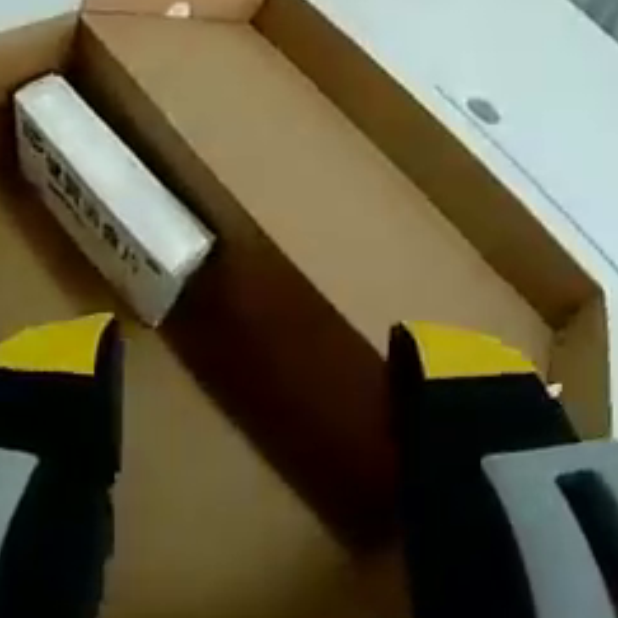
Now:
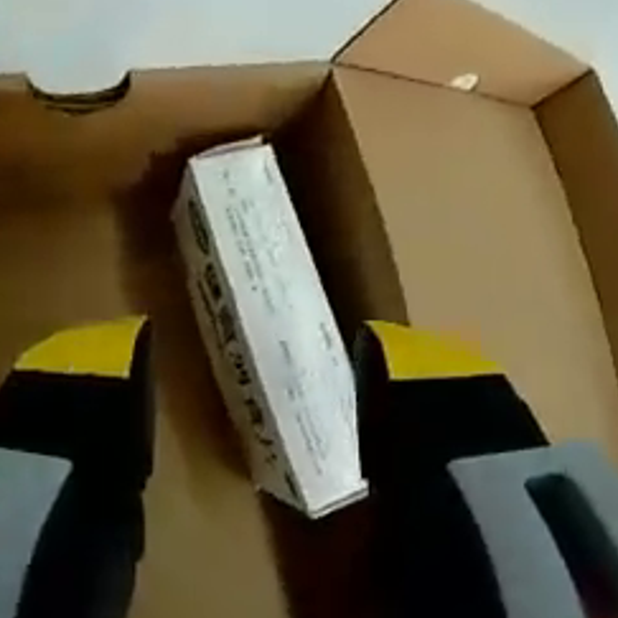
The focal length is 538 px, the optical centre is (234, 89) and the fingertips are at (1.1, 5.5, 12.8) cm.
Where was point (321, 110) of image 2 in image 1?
[84, 45]
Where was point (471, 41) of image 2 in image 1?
out of view
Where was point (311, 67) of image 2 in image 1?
[68, 17]
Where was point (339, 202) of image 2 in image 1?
[127, 108]
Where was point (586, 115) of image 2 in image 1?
[294, 16]
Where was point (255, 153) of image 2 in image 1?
[55, 82]
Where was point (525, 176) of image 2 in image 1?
[269, 72]
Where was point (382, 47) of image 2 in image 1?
out of view
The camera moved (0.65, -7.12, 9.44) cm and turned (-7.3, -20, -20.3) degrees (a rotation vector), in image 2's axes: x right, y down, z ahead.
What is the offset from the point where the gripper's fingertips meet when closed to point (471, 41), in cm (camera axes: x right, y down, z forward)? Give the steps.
Same point in image 1: out of view, so can't triangulate
Depth: about 17.8 cm
Right of the camera: about 8.4 cm
Down from the camera: about -1.7 cm
From the fingertips = (right, down, depth) - fingertips = (8.4, -1.7, 17.8) - (1.1, 5.5, 12.8) = (7.3, -7.2, 5.0) cm
If I closed now, would that point be between the fingertips? no
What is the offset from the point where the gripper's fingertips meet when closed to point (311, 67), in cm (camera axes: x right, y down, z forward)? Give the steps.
Same point in image 1: (68, 17)
Lens distortion: small
Corrected for the turn = (68, 17) rotated by (7.3, 20, 20.3) degrees = (302, -70)
Shift in y = -70 - 67 = -137 px
Pixels from centre = -70 - 89 = -159 px
Depth = (focal length * move down - pixels from centre * move ahead) / shift = (538 * (-7.12) - (-159) * 9.44) / (-137) = (-3830.56 - (-1500.96)) / (-137) = -2329.6 / (-137) = 17.0 cm
Right of the camera = (x - centre x) * depth / focal length = (311 - 234) * 17.0 / 538 = 2.4 cm
Down from the camera = (y - centre y) * depth / focal length = (67 - 89) * 17.0 / 538 = -0.7 cm
From the fingertips = (right, down, depth) - fingertips = (2.4, -0.7, 17.0) - (1.1, 5.5, 12.8) = (1.3, -6.2, 4.2) cm
If I closed now, would that point be between the fingertips? no
